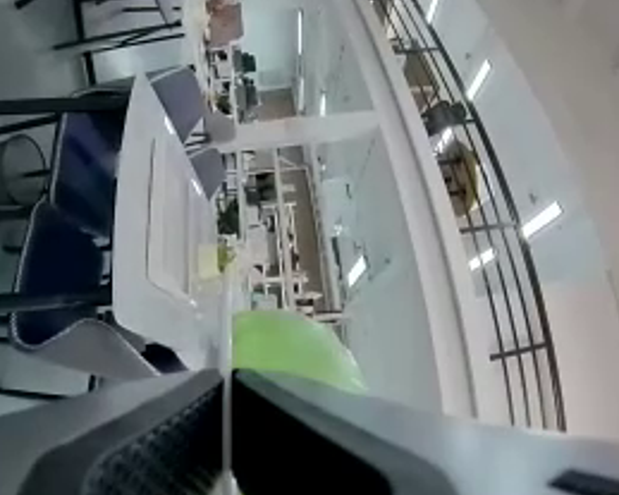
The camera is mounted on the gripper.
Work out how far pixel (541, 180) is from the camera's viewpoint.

Roughly 519.5 centimeters

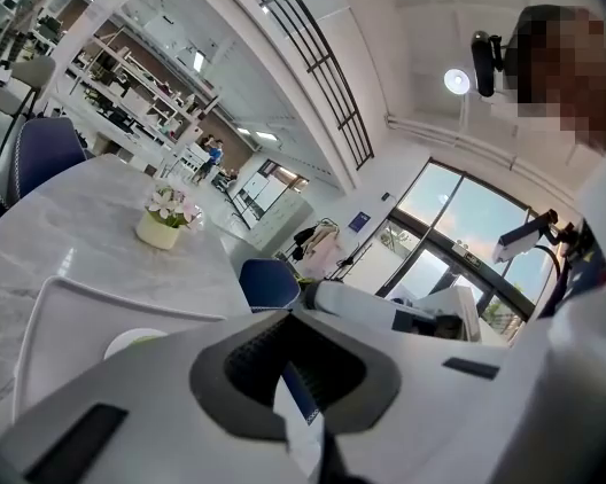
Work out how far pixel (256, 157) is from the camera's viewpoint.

Roughly 573.9 centimeters

